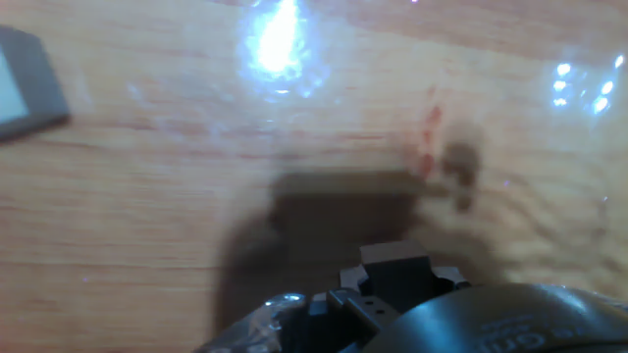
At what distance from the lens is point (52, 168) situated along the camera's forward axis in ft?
0.932

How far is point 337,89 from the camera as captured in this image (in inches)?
11.48

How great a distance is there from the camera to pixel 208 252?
0.988ft

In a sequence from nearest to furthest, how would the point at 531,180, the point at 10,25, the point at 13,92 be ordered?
the point at 13,92
the point at 10,25
the point at 531,180

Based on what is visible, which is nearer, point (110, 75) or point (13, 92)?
point (13, 92)

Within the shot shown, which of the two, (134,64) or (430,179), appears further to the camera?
(430,179)

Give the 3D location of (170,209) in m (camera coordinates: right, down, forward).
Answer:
(-0.099, 0.020, 0.294)

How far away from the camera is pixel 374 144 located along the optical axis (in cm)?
30.0

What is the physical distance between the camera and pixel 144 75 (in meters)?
0.280

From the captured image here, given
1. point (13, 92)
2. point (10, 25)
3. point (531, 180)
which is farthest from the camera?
point (531, 180)

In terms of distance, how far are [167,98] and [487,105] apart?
211 millimetres

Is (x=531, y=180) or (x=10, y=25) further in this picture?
(x=531, y=180)

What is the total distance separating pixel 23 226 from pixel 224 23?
0.185 meters

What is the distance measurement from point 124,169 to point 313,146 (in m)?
0.123

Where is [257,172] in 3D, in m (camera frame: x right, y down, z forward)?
(-0.042, -0.005, 0.296)

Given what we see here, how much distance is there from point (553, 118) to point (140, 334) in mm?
321

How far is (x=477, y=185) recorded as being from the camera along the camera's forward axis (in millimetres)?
311

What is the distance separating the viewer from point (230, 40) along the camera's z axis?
0.922 ft

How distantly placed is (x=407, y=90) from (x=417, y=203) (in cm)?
7.8

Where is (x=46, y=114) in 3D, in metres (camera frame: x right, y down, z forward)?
(-0.156, -0.037, 0.254)

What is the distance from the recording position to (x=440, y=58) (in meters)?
0.294

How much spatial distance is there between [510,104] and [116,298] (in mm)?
298

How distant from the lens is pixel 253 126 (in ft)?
0.954
